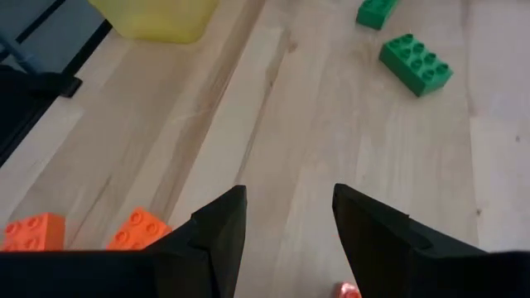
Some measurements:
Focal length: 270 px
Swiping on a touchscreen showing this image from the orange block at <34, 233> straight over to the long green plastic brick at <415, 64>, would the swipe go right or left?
right
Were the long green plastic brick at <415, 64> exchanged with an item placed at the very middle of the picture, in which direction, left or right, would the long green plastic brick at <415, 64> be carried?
left
